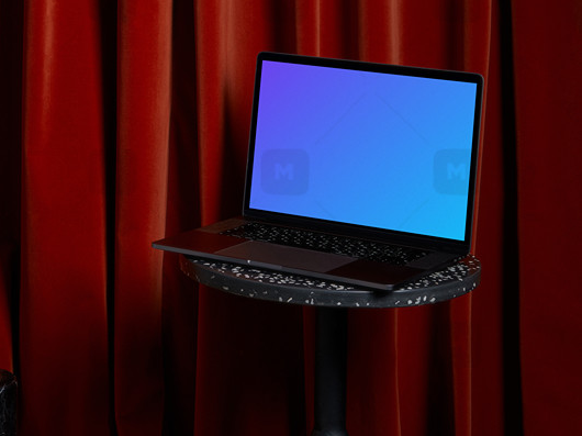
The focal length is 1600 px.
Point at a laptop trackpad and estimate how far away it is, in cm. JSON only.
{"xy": [284, 256], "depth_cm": 218.1}
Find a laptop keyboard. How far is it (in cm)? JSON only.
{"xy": [327, 242], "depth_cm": 226.2}
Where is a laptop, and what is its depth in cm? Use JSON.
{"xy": [353, 172], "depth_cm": 230.9}
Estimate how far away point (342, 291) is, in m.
2.051
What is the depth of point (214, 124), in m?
2.478
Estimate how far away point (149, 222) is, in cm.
245.5
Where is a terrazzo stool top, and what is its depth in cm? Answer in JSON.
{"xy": [329, 290], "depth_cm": 205.2}
